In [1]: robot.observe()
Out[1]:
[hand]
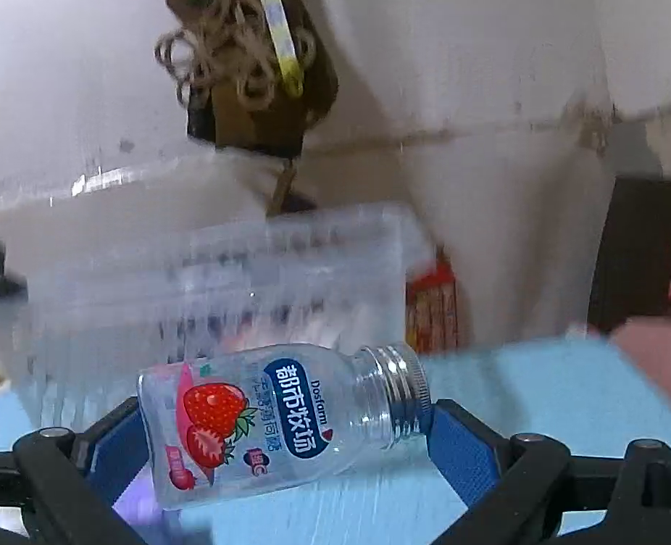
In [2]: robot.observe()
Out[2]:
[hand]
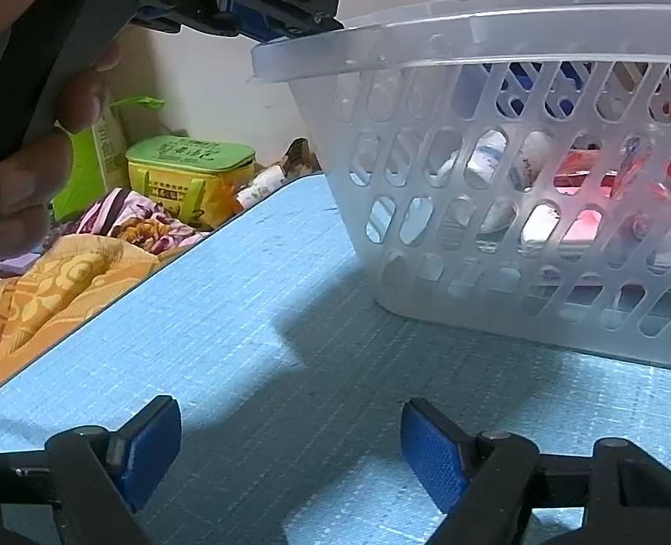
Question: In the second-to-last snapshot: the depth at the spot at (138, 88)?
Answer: 42 in or so.

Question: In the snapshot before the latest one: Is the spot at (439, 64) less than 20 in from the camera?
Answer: no

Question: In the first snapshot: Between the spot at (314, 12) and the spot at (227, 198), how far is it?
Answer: About 18 in, straight-line.

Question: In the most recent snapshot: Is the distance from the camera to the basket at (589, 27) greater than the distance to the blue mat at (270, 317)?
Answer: no

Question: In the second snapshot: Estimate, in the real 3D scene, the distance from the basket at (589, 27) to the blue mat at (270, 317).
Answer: roughly 8 in

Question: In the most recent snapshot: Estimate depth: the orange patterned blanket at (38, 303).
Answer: Maybe 33 in.

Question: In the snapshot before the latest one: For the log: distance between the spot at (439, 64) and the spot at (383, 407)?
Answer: 46 in or so.

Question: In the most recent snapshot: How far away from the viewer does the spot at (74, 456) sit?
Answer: 3 in, roughly.

